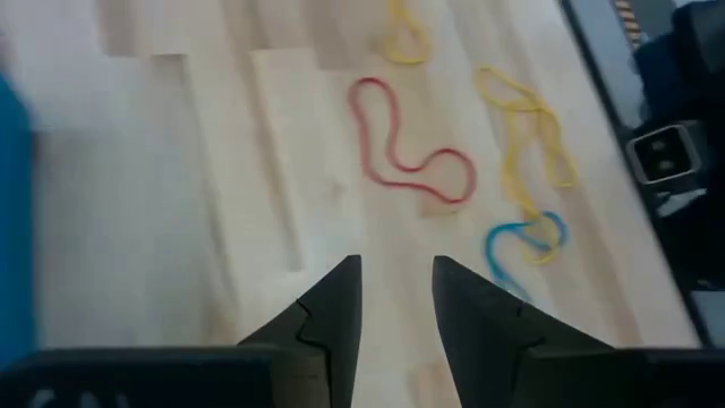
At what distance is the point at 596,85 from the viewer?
36.0cm

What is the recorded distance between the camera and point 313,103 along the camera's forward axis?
10.16 inches

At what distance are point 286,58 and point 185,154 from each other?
0.323 feet

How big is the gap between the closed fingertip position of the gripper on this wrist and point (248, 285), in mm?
135

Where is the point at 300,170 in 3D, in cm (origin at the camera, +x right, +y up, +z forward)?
(-4.3, 2.5, 24.3)

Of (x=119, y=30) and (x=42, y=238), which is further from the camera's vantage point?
(x=119, y=30)

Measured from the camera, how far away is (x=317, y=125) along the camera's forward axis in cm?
25.5

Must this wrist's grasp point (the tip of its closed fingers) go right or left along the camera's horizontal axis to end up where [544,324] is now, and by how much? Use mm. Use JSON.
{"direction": "right", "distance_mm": 22}

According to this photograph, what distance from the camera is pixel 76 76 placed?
0.700ft

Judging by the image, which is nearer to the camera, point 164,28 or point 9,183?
point 9,183

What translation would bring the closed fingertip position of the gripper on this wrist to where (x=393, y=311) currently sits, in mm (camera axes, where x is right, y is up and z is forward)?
(8, -49, 131)

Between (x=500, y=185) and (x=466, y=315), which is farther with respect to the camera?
(x=500, y=185)

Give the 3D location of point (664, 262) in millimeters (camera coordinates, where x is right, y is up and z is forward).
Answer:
(272, -50, 331)

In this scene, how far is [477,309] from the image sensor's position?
0.238 feet

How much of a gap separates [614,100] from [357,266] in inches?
15.23

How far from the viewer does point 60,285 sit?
187 mm

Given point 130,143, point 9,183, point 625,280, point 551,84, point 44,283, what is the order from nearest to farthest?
point 9,183 → point 44,283 → point 130,143 → point 625,280 → point 551,84

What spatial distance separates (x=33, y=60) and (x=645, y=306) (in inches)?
18.63

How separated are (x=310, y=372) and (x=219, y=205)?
0.195 meters

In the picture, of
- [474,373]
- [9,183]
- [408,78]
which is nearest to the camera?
[474,373]

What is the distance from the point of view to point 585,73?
0.360m

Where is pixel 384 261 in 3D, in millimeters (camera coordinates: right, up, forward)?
(13, -36, 247)

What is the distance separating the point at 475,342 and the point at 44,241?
0.729 ft

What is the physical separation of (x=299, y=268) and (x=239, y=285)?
0.119ft

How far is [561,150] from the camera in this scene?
1.062 ft

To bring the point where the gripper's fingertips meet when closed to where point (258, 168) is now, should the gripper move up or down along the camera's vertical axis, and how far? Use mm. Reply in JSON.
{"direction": "up", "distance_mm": 44}

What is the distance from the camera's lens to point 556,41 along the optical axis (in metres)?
0.358
